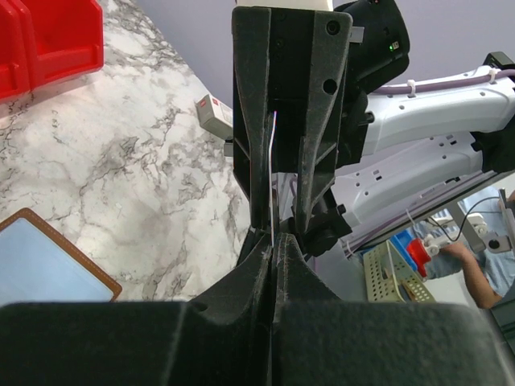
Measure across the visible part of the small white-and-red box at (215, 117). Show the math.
True size ~ 5.9 cm
Endpoints: (208, 131), (224, 103)
Size in pixels = sqrt((224 - 208)**2 + (131 - 103)**2) = 32 px
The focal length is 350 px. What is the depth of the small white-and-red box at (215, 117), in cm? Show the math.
Distance from the camera = focal length * true size / size in pixels = 350 * 5.9 / 32 = 64.5 cm
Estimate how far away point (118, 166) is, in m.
0.391
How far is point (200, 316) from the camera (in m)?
0.038
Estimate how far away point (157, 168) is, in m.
0.446
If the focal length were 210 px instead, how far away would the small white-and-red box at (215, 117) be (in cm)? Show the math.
Distance from the camera = focal length * true size / size in pixels = 210 * 5.9 / 32 = 38.7 cm
